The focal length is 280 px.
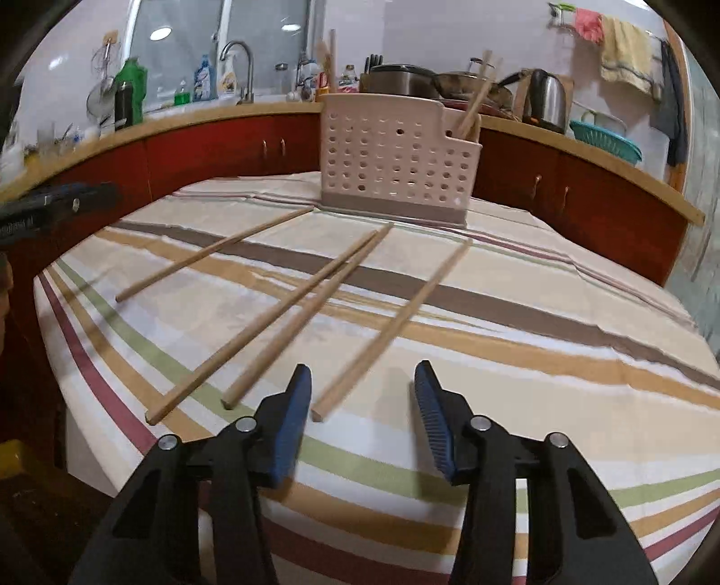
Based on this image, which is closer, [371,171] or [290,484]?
[290,484]

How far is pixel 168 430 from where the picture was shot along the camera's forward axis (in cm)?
9.6

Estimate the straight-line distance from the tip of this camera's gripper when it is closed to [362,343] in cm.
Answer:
2.8

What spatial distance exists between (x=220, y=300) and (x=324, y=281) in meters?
0.077

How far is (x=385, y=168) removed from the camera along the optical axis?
0.281 m

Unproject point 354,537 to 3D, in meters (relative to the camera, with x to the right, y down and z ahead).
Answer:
(-0.002, 0.084, 0.072)

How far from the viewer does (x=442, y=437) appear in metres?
0.078

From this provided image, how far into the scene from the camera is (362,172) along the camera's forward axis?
11.42 inches

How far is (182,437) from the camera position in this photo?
0.095 meters

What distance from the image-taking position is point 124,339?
136 mm

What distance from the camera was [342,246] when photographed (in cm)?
24.7

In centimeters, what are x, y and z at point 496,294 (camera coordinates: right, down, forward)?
(10.7, -0.8, 20.1)

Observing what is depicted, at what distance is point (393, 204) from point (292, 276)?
165 mm

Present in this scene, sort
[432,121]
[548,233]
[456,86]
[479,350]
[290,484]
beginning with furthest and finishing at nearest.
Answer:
[456,86] → [548,233] → [432,121] → [479,350] → [290,484]

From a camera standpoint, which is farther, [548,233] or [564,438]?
[548,233]

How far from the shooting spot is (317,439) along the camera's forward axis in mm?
106

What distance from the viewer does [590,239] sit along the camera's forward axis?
0.480m

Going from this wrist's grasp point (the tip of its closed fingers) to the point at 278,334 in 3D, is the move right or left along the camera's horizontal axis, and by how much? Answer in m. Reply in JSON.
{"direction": "left", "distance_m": 0.049}

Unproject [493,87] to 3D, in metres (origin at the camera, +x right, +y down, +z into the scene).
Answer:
(0.461, -0.751, 0.655)

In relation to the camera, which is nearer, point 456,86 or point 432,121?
point 432,121

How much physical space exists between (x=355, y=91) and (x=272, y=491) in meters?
1.424

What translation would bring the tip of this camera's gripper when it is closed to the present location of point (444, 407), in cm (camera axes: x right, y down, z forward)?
(2.7, -0.1, -4.2)

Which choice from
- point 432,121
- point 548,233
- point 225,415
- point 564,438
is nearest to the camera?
point 564,438

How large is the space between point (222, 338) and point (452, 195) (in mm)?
276

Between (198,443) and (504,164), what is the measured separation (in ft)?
2.570

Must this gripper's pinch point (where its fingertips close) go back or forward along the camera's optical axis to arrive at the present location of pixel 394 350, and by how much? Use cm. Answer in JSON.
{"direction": "forward", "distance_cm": 2.1}

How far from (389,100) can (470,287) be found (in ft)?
0.684
